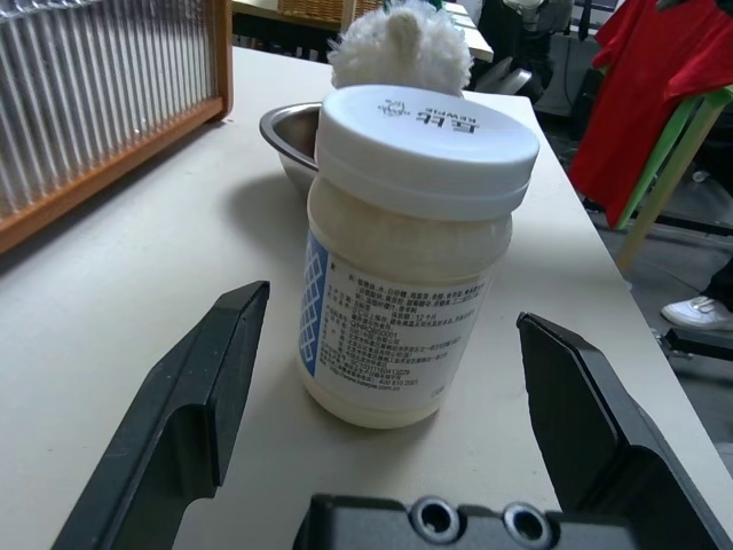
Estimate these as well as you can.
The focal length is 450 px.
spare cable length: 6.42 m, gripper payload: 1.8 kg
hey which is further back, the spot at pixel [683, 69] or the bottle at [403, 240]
Depth comparison of the spot at pixel [683, 69] and the bottle at [403, 240]: the farther is the spot at pixel [683, 69].
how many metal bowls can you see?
There is one metal bowl.
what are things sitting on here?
A white tabletop
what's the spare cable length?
The spare cable is 6.42 m long.
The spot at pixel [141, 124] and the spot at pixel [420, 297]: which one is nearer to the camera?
Out of the spot at pixel [141, 124] and the spot at pixel [420, 297], closest to the camera is the spot at pixel [420, 297].
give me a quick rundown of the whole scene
A jar with a white lid and a printed label stands on a white table between two black gripper fingers. Behind it are a metal bowl and something white and fluffy, with a wood-framed ribbed panel on the left. Off the table to the right there's red fabric, a green and wooden piece of furniture and someone's white shoe.
